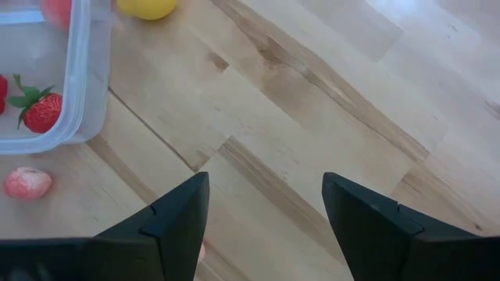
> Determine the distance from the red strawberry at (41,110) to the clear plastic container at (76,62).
roughly 6.2 centimeters
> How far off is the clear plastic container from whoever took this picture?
roughly 15.0 centimeters
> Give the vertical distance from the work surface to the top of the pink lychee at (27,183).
roughly 2.4 centimeters
